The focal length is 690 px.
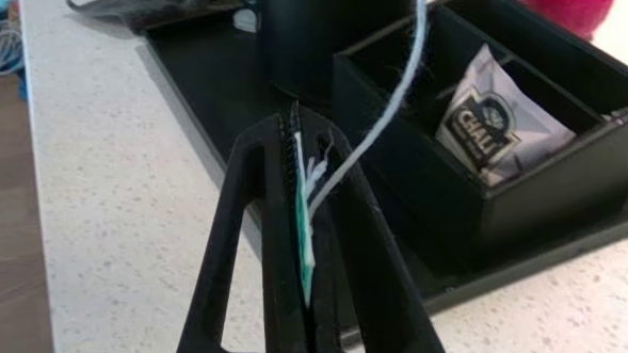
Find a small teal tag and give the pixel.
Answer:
(303, 229)

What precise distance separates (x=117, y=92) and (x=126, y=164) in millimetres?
96

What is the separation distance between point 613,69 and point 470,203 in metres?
0.12

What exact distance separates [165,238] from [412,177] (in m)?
0.16

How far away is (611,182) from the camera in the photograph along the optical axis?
42.3 centimetres

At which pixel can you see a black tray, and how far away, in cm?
(625, 213), 44.5 cm

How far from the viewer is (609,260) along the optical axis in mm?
428

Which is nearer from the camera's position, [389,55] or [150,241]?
[150,241]

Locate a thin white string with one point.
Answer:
[421, 4]

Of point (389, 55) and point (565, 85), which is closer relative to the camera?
point (565, 85)

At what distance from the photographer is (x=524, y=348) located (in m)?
0.38

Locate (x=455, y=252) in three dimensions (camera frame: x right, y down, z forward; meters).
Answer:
(0.081, 0.044, 0.415)

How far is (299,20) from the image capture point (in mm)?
500

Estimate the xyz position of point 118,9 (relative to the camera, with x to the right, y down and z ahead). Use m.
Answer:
(-0.181, -0.155, 0.614)

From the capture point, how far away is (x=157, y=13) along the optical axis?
0.62 metres

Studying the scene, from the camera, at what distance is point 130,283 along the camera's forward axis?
40.7cm

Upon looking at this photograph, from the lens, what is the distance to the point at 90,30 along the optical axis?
628mm

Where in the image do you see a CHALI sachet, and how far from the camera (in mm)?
(492, 123), 406 mm

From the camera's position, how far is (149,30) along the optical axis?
0.60 m

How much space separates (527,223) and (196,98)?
0.27 m
